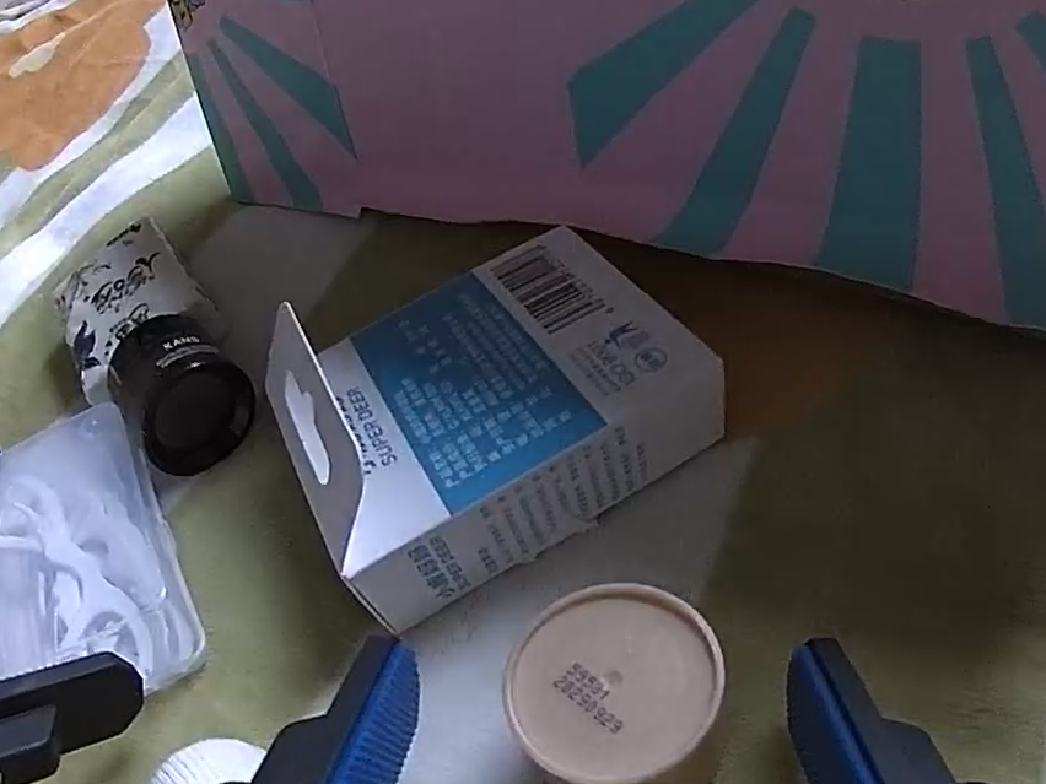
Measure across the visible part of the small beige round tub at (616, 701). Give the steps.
Physical span: about 3.4 cm
Opposite edges: (503, 690), (723, 714)
Span in pixels = sqrt((723 - 503)^2 + (714 - 690)^2) = 221 px
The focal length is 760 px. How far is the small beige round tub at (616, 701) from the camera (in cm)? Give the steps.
Depth = focal length * physical span / span in pixels = 760 * 3.4 / 221 = 11.7 cm
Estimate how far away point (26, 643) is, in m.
0.143
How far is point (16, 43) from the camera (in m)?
0.387
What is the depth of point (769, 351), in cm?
17.4
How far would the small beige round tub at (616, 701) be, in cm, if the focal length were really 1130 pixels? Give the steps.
Depth = focal length * physical span / span in pixels = 1130 * 3.4 / 221 = 17.4 cm
